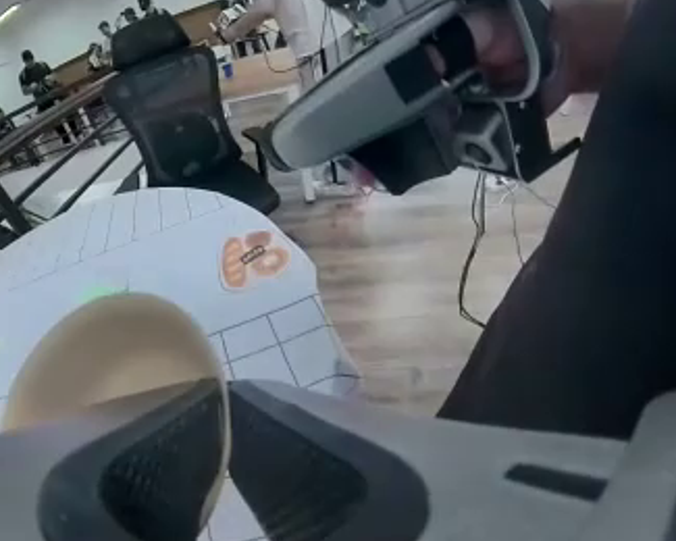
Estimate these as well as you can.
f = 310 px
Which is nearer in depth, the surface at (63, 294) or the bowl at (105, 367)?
The bowl at (105, 367).
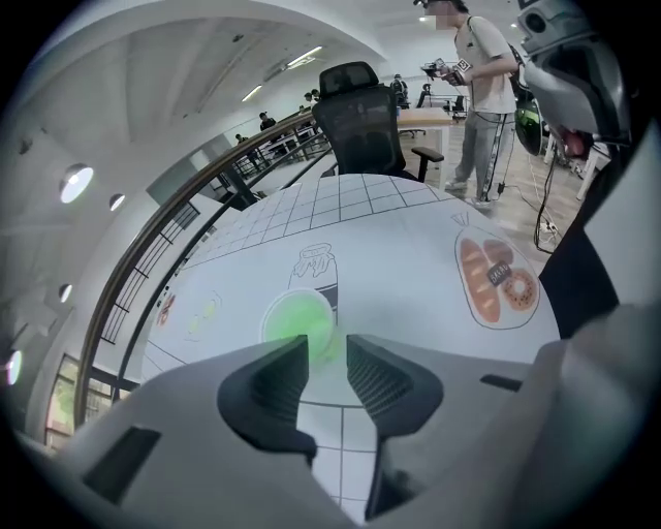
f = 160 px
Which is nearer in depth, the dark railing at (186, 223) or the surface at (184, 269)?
The surface at (184, 269).
